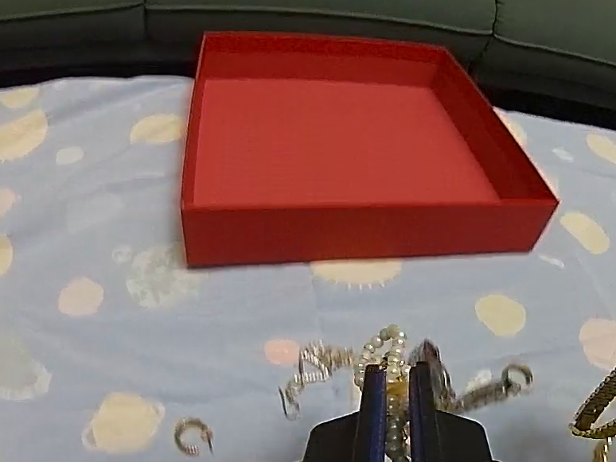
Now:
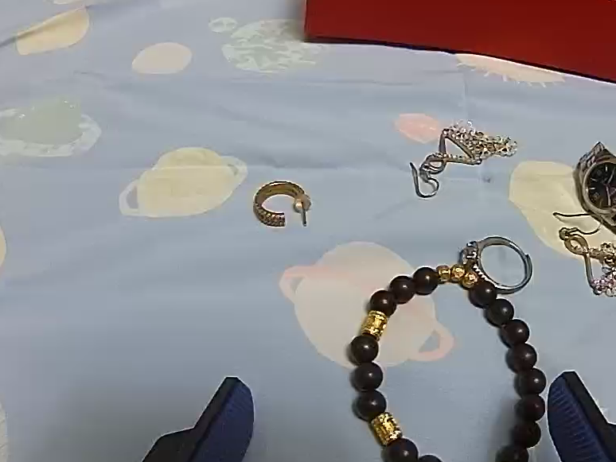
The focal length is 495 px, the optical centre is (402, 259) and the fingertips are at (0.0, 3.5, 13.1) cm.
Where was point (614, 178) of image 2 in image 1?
[431, 377]
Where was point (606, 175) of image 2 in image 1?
[425, 373]
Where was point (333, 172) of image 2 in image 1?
[224, 404]
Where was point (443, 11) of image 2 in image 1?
[295, 236]
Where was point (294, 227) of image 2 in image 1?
[205, 454]
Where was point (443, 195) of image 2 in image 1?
[304, 412]
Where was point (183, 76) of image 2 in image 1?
[100, 318]
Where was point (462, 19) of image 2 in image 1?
[309, 241]
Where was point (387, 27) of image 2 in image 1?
[251, 254]
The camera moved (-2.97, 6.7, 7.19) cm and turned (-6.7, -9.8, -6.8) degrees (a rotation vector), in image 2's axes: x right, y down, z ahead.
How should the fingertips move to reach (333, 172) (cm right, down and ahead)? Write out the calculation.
Match in image 1: (224, 404)
Lens distortion: too large to triangulate
Depth by eye ≈ 17.3 cm
Right of the camera = (x − centre x) × depth / focal length = (333 − 402) × 17.3 / 495 = -2.4 cm
Down from the camera = (y − centre y) × depth / focal length = (172 − 259) × 17.3 / 495 = -3.0 cm
From the fingertips = (right, down, depth) − fingertips = (-2.4, -3.0, 17.3) − (0.0, 3.5, 13.1) = (-2.4, -6.5, 4.2) cm
Between the fingers? no
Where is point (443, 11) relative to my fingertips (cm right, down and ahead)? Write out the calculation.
Match in image 1: (295, 236)
Lens distortion: too large to triangulate
Depth by eye ≈ 21.1 cm
Right of the camera ≈ 1.9 cm
Down from the camera ≈ -11.6 cm
From the fingertips = (right, down, depth) − fingertips = (1.9, -11.6, 21.1) − (0.0, 3.5, 13.1) = (1.9, -15.1, 8.0) cm
Between the fingers? no
